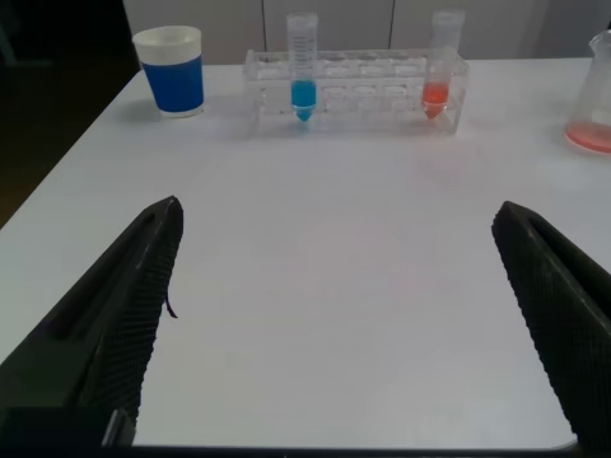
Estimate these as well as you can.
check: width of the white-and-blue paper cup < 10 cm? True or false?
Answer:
true
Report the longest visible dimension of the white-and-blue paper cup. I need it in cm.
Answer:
11
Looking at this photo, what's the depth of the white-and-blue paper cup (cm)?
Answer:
45
